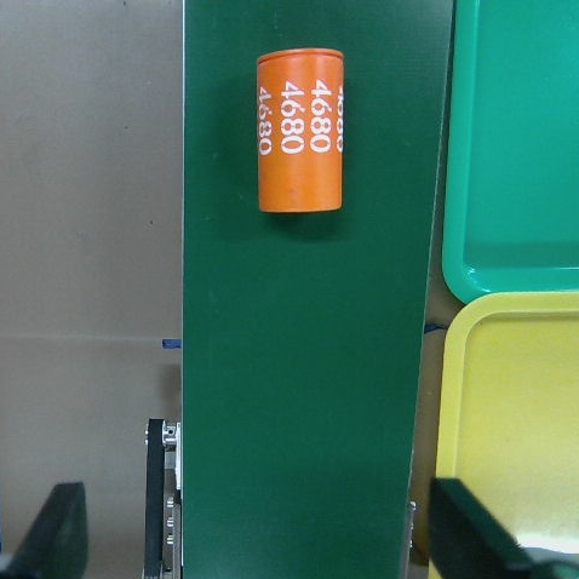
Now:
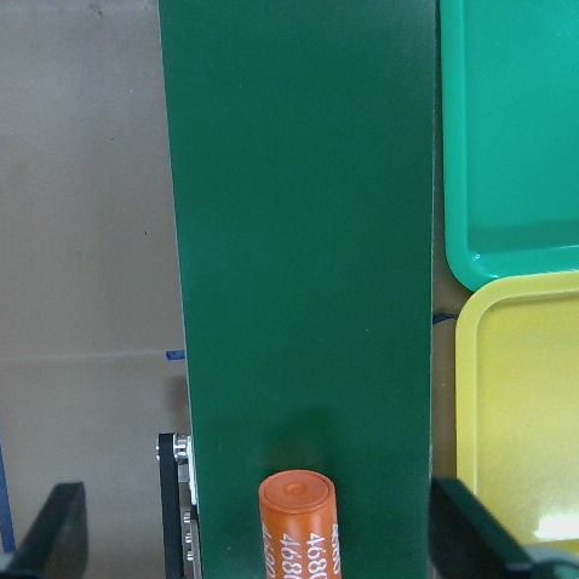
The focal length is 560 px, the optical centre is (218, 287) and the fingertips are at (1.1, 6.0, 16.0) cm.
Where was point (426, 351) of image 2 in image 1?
[415, 358]
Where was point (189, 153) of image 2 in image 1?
[202, 147]
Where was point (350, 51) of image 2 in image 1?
[364, 61]
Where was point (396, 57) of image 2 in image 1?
[408, 71]
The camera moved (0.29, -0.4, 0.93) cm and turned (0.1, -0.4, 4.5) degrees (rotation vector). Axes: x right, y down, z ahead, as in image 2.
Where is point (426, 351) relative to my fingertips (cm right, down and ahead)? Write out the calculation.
Match in image 1: (415, 358)
Lens distortion: small
Without the rotation = (415, 358) rotated by (-0.1, 0.4, -4.5) degrees = (424, 343)
Disparity in y = 343 - 351 = -8 px, too small to triangulate
Depth ≈ 33.6 cm
Right of the camera = (x - centre x) · depth / focal length = (426 - 218) · 33.6 / 560 = 12.5 cm
Down from the camera = (y - centre y) · depth / focal length = (351 - 287) · 33.6 / 560 = 3.8 cm
From the fingertips = (right, down, depth) - fingertips = (12.5, 3.8, 33.6) - (1.1, 6.0, 16.0) = (11.4, -2.2, 17.6) cm
Is that point where the fingertips would close? no
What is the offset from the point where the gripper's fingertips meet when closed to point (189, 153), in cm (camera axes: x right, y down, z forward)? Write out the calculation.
Match in image 1: (202, 147)
Lens distortion: small
Without the rotation = (202, 147) rotated by (-0.1, 0.4, -4.5) degrees = (195, 150)
Disparity in x = 195 - 189 = 6 px, too small to triangulate
Depth ≈ 31.3 cm
Right of the camera = (x - centre x) · depth / focal length = (189 - 218) · 31.3 / 560 = -1.6 cm
Down from the camera = (y - centre y) · depth / focal length = (153 - 287) · 31.3 / 560 = -7.5 cm
From the fingertips = (right, down, depth) - fingertips = (-1.6, -7.5, 31.3) - (1.1, 6.0, 16.0) = (-2.7, -13.5, 15.3) cm
Is that point where the fingertips would close? no
